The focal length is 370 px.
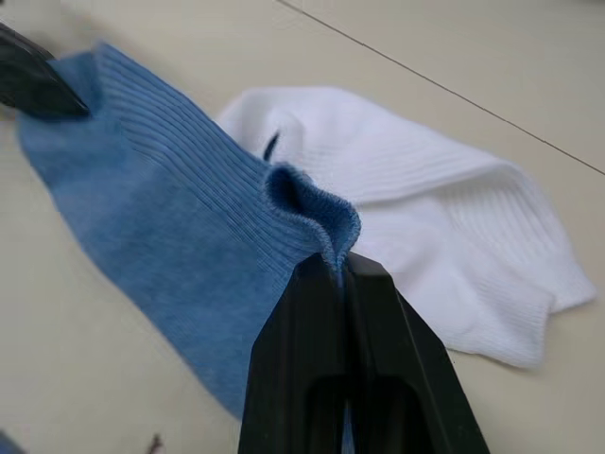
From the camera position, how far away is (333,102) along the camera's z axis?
191 mm

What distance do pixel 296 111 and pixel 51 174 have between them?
0.115m

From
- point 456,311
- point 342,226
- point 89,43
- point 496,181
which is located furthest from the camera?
point 89,43

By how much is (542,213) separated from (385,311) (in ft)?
0.434

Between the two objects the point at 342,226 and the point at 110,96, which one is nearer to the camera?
the point at 342,226

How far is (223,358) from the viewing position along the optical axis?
11.4 centimetres

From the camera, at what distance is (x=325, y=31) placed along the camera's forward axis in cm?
25.2

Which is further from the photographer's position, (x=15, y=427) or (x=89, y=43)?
(x=89, y=43)

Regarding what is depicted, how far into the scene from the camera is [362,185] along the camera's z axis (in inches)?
6.29

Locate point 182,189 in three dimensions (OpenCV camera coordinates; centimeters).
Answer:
(-4.6, -1.4, 14.3)

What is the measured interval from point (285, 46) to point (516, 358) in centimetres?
21.3

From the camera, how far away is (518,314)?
13.3 cm

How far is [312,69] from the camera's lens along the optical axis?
0.732 feet

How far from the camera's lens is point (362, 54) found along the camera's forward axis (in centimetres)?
23.9

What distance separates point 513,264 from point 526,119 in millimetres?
113

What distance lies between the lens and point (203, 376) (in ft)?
0.376

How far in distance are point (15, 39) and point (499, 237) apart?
0.775ft

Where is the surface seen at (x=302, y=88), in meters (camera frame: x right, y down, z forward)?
(0.001, -0.073, 0.198)

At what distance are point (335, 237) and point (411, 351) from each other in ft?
0.127

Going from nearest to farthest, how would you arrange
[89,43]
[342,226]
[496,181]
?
[342,226] < [496,181] < [89,43]

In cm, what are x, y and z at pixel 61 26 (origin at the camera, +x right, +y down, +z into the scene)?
(-15.0, -12.5, 22.9)

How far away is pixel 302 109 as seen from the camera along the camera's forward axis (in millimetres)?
187

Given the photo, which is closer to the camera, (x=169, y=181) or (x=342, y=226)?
(x=342, y=226)
